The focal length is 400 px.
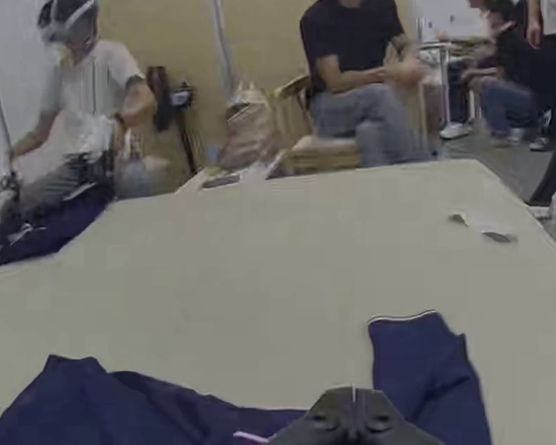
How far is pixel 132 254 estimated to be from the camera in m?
0.85

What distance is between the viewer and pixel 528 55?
85.22 inches

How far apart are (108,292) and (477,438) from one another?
65.4cm

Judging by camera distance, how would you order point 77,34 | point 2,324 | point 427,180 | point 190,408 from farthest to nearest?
point 77,34
point 427,180
point 2,324
point 190,408

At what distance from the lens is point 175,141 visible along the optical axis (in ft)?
7.00

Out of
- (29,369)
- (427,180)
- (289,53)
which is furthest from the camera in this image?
(289,53)

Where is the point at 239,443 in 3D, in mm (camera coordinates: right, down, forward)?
(-42, 200, 332)

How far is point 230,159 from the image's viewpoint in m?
1.90

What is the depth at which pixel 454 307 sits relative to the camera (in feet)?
1.56

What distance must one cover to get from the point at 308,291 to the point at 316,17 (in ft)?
4.25

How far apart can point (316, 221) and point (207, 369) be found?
1.351ft

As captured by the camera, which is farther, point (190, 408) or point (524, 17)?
point (524, 17)

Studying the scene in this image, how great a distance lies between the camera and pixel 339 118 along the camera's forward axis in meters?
1.49

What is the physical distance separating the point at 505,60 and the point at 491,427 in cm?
272.8

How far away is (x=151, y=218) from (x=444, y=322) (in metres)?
0.82

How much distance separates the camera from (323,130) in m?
1.61

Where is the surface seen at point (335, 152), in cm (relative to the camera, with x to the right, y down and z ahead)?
(21.8, -26.9, 151.5)

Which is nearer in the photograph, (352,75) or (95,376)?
(95,376)

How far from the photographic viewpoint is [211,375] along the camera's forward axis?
0.46m

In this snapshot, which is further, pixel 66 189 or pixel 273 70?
pixel 273 70

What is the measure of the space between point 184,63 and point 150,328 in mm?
1817

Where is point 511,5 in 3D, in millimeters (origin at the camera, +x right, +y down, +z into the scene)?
(1557, -1535, 2183)

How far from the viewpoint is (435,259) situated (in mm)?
587
